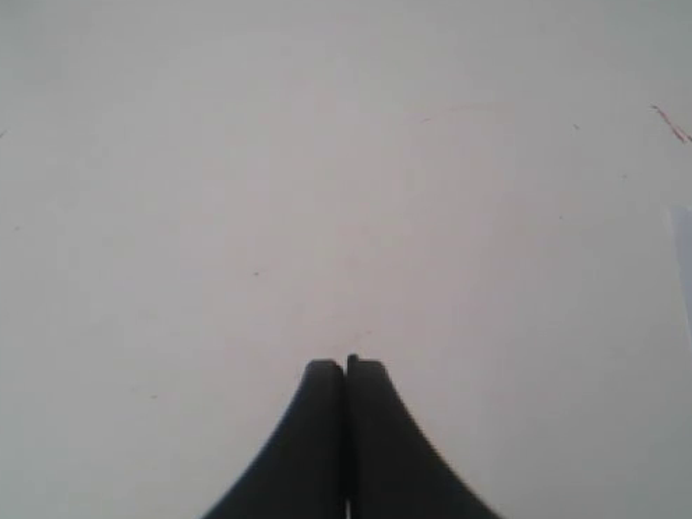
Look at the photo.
the white table near (310, 133) depth estimate	455 millimetres
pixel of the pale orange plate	not in view
